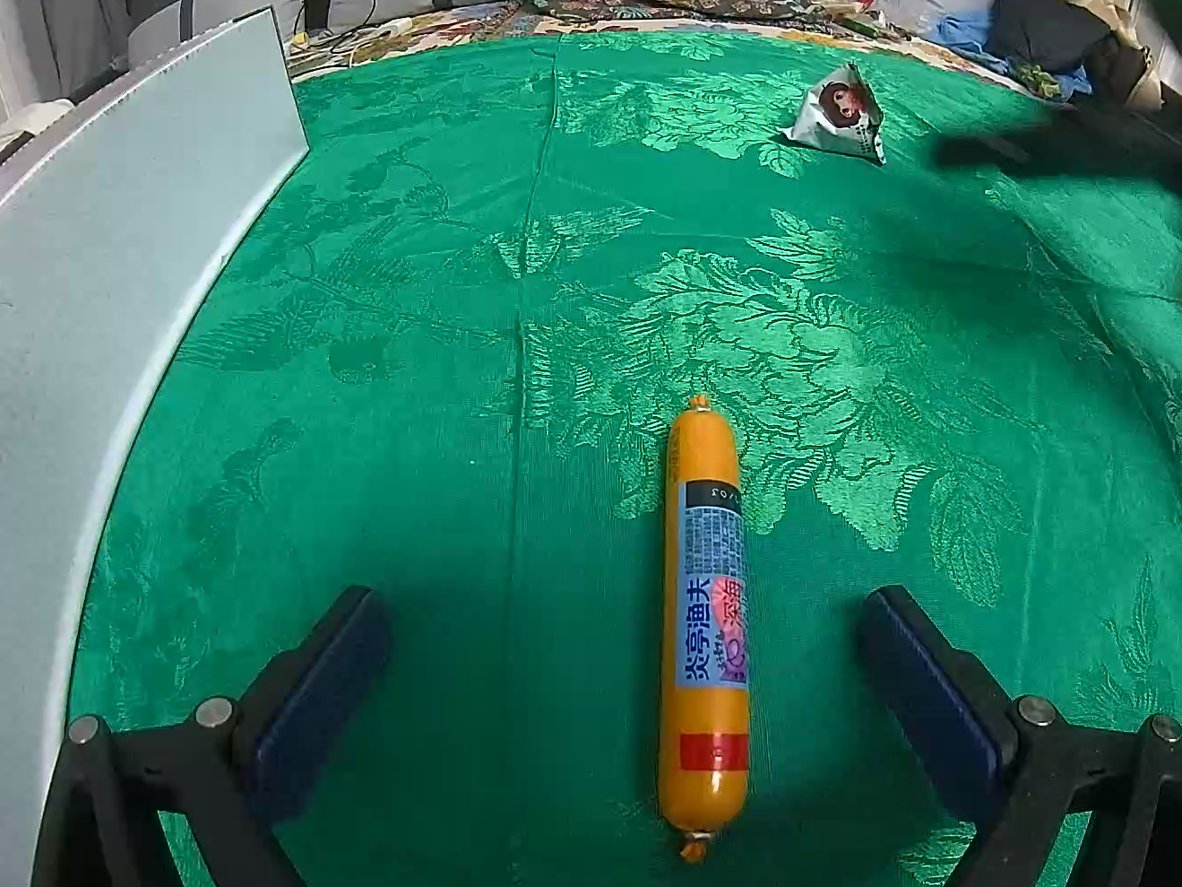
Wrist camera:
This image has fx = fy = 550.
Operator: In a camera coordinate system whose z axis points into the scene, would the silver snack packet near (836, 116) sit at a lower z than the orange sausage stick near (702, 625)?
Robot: no
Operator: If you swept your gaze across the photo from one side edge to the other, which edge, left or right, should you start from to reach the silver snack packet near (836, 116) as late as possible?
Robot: left
